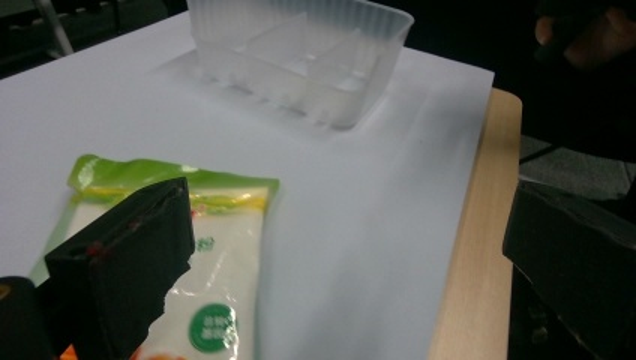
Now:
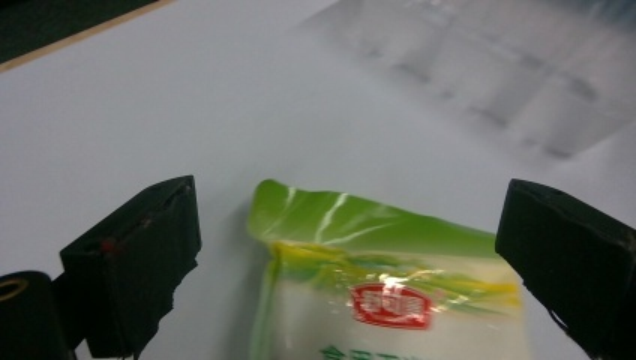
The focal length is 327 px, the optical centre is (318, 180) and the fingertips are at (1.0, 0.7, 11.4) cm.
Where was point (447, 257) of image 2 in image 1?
[217, 189]
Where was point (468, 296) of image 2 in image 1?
[225, 206]
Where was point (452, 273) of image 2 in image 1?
[215, 195]
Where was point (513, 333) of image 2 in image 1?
[245, 222]
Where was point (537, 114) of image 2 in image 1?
[324, 105]
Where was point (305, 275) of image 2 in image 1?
[100, 201]
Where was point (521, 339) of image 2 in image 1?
[253, 225]
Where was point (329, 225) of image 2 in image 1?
[134, 178]
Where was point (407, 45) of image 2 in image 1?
[229, 71]
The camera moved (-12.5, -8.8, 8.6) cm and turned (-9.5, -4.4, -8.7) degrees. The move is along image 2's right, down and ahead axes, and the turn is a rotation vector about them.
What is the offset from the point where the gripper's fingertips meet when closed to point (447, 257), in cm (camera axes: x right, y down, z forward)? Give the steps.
Match in image 1: (217, 189)
Lens distortion: small
Without the rotation = (217, 189) rotated by (9.5, 4.4, 8.7) degrees = (247, 122)
Parallax in x = 247 - 447 = -200 px
Pixels from centre = 247 - 318 = -71 px
Depth = (focal length · move right - pixels from centre · move ahead) / parallax = (327 · (-12.5) - (-71) · 8.6) / (-200) = (-4087.5 - (-610.6)) / (-200) = -3476.9 / (-200) = 17.4 cm
Right of the camera = (x - centre x) · depth / focal length = (447 - 318) · 17.4 / 327 = 6.9 cm
Down from the camera = (y - centre y) · depth / focal length = (257 - 180) · 17.4 / 327 = 4.1 cm
From the fingertips = (right, down, depth) - fingertips = (6.9, 4.1, 17.4) - (1.0, 0.7, 11.4) = (5.9, 3.4, 6.0) cm
Between the fingers? no
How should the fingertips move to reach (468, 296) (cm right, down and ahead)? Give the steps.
Match in image 1: (225, 206)
Lens distortion: small
Without the rotation = (225, 206) rotated by (9.5, 4.4, 8.7) degrees = (253, 140)
Parallax in x = 253 - 468 = -215 px
Pixels from centre = 253 - 318 = -65 px
Depth = (focal length · move right - pixels from centre · move ahead) / parallax = (327 · (-12.5) - (-65) · 8.6) / (-215) = (-4087.5 - (-559)) / (-215) = -3528.5 / (-215) = 16.4 cm
Right of the camera = (x - centre x) · depth / focal length = (468 - 318) · 16.4 / 327 = 7.5 cm
Down from the camera = (y - centre y) · depth / focal length = (296 - 180) · 16.4 / 327 = 5.8 cm
From the fingertips = (right, down, depth) - fingertips = (7.5, 5.8, 16.4) - (1.0, 0.7, 11.4) = (6.5, 5.1, 5.0) cm
Between the fingers? no
